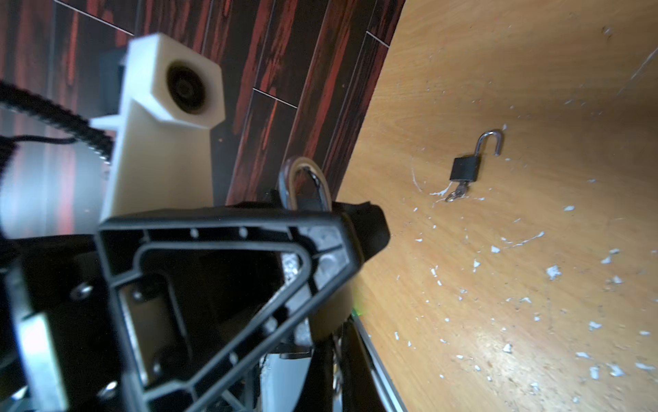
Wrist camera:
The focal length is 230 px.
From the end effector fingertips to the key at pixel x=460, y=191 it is 26.3 cm.
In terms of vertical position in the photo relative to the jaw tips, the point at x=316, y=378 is further down.
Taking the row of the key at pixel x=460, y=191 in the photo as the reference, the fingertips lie below it.
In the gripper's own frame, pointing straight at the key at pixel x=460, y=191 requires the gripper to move down.
